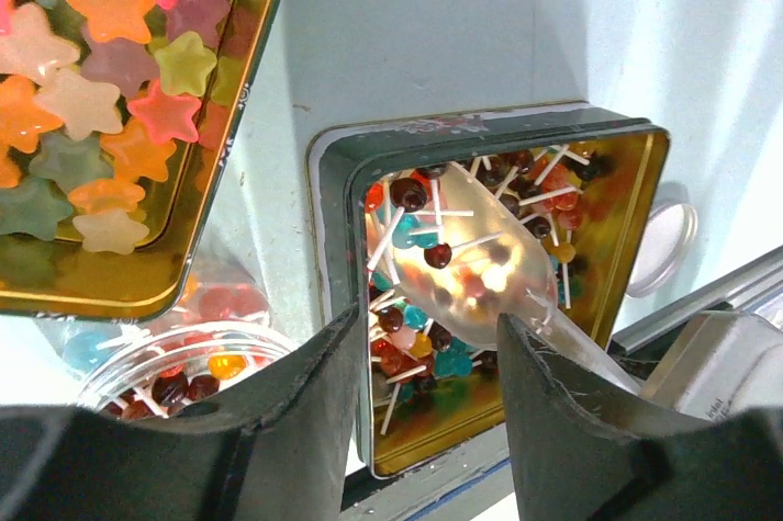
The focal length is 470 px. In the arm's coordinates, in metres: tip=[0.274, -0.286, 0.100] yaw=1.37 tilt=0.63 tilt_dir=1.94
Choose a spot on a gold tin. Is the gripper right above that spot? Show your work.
Gold tin: at (32, 276)
Spot straight below the gripper: (369, 261)
Offset right in the picture ≈ -0.101 m
Offset up in the picture ≈ 0.017 m, ignoring height (the point only appears below the landing spot because of the viewpoint)
Picture right, in the arm's axes = (cos(yaw), sin(yaw)) = (cos(1.37), sin(1.37)) = (0.199, 0.980)
Picture up, in the arm's axes = (-sin(yaw), cos(yaw)) = (-0.980, 0.199)
Move = offset right × picture right + offset up × picture up = -0.101 × (0.199, 0.980) + 0.017 × (-0.980, 0.199) = (-0.037, -0.096) m
New position = tip + move = (0.274, -0.286) + (-0.037, -0.096) = (0.237, -0.382) m
Length of the move = √((-0.037)² + (-0.096)²) = 0.103 m
Lined up (within 0.02 m)? 0.103 ≥ 0.02, so no
